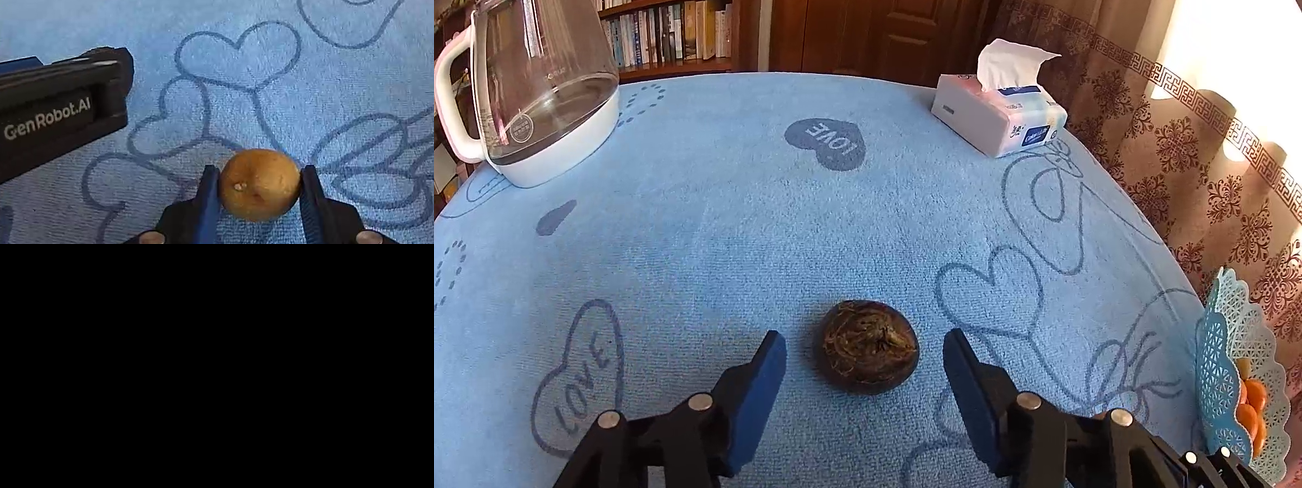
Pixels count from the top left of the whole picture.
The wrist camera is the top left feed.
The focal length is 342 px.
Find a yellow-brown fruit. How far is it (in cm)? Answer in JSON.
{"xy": [260, 184], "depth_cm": 10.8}
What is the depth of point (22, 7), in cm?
25.5
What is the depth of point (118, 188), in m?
0.142
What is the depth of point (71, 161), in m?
0.151
